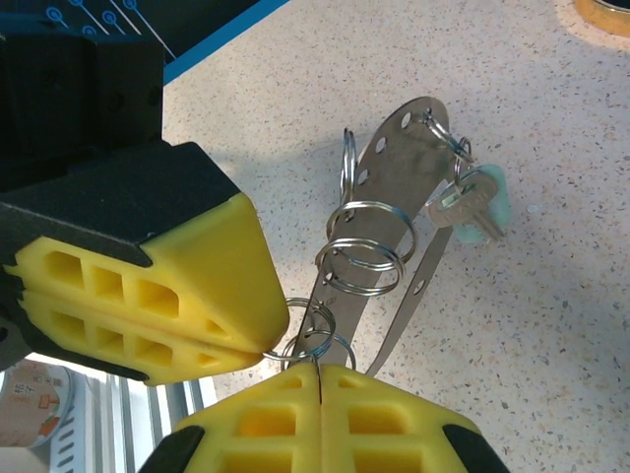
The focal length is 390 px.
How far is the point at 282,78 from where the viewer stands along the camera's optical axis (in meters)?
0.47

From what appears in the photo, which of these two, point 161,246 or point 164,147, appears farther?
point 164,147

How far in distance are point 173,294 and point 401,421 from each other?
0.06 meters

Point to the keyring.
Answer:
[394,188]

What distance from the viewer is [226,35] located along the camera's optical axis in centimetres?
58.7

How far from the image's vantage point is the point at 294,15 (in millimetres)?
520

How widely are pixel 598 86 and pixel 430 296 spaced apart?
0.705ft

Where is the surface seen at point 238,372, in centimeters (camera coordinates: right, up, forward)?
(-6.2, -10.6, 30.9)

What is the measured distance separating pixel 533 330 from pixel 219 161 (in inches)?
13.80

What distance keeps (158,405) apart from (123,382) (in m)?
0.05

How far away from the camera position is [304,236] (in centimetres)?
34.5

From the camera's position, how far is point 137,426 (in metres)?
0.32

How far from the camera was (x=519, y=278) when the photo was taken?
0.26 meters

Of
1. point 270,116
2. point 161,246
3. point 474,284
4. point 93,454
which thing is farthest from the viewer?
point 270,116

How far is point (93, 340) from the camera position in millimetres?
102

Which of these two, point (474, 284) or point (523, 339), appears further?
point (474, 284)

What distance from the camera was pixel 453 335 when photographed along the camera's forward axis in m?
0.26

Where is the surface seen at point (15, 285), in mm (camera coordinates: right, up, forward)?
(-76, -11, 97)
